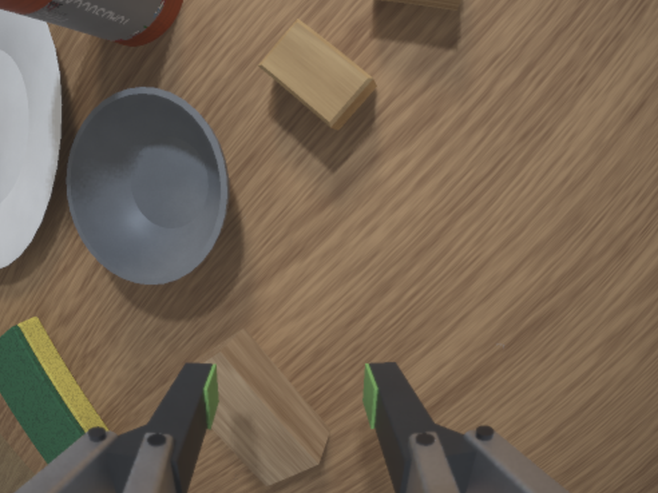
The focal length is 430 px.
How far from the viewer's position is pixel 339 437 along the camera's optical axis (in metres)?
0.225

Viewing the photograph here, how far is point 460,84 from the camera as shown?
0.177m

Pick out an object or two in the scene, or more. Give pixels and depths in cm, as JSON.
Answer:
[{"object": "block", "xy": [264, 412], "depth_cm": 19.3}, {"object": "plate", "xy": [26, 132], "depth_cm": 21.9}, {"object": "bowl", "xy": [147, 186], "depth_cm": 21.0}, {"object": "sponge", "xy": [39, 389], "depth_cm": 23.4}]

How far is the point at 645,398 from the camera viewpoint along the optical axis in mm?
189

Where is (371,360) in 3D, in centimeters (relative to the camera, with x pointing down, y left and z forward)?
(5.7, -2.1, 21.1)

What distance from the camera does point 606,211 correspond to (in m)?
0.175

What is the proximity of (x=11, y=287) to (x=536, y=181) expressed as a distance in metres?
0.336

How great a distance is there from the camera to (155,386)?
0.792 ft

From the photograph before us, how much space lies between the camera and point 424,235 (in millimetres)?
194

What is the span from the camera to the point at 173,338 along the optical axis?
23.1 centimetres

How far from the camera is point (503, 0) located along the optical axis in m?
0.164

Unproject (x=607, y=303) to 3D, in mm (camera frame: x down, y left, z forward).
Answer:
(30, -138, 184)

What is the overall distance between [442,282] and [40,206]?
0.225 metres
